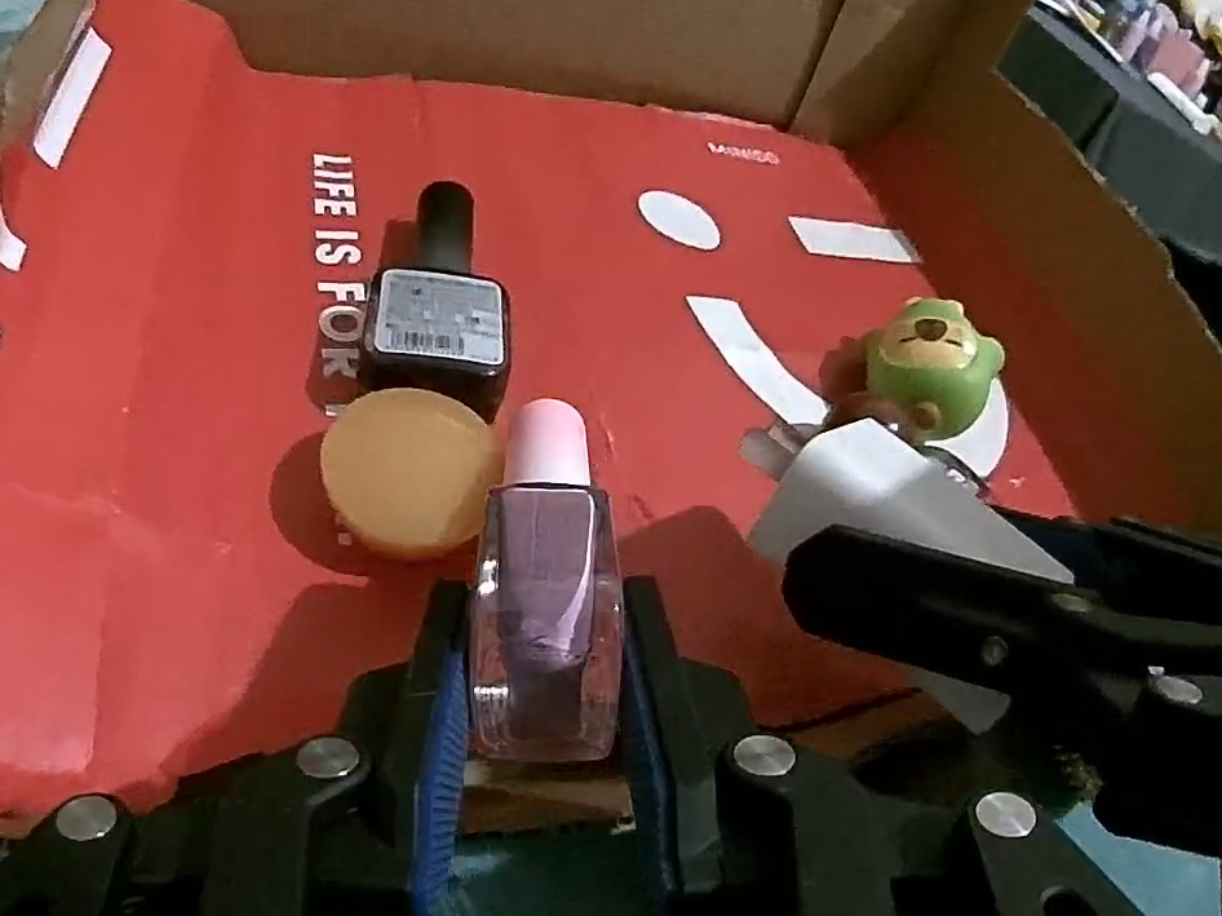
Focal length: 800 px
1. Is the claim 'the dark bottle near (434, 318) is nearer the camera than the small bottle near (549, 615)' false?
yes
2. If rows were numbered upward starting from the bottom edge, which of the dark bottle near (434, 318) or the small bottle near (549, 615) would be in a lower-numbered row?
the small bottle
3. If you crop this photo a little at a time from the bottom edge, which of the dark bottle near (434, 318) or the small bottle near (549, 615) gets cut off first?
the small bottle
